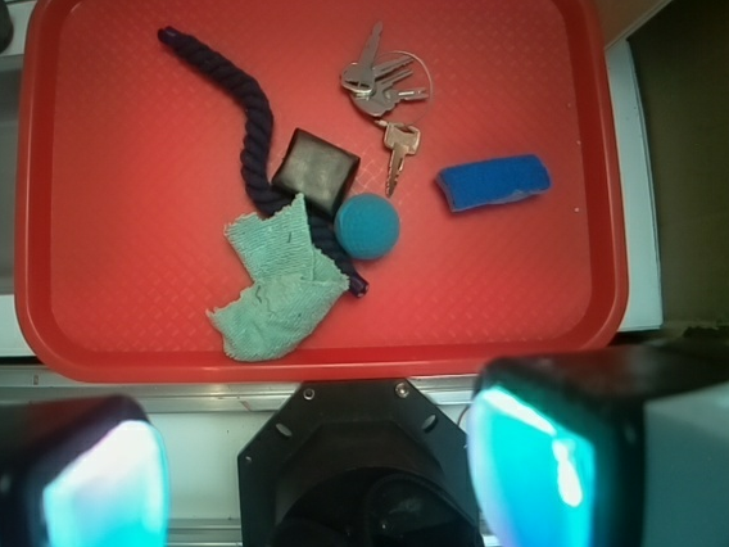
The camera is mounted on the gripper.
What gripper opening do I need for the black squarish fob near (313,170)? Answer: It's about 4.5 cm across.
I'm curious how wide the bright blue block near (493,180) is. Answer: 3.0 cm wide.
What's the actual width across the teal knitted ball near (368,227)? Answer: I'd estimate 4.0 cm.
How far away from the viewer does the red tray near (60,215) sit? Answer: Estimated at 28.4 cm.
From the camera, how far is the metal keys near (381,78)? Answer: The metal keys near (381,78) sits about 29.4 cm away.
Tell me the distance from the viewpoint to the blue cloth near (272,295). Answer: It's 26.1 cm away.
